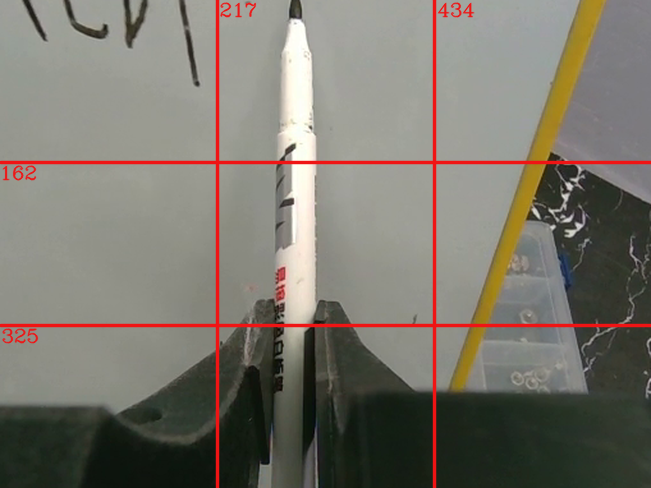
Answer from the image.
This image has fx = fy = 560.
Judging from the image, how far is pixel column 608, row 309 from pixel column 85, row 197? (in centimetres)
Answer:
Looks like 39.7 cm.
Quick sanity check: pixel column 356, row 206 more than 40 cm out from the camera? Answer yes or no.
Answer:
no
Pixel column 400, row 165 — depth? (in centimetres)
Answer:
Roughly 17.4 cm from the viewpoint.
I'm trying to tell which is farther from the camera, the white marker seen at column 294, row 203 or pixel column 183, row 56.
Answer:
Pixel column 183, row 56 is the farther one.
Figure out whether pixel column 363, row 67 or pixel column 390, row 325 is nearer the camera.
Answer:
Looks like pixel column 363, row 67.
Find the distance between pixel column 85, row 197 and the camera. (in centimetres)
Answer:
Close to 19.0 cm.
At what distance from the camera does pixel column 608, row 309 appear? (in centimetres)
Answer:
It's 43.5 cm away.
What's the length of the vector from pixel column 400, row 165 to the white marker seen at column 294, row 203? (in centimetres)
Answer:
They're about 5.2 cm apart.
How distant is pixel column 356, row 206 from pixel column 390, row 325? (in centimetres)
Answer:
Just about 5.8 cm.
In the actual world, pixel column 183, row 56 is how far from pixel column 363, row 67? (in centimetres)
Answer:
Somewhere around 5.1 cm.
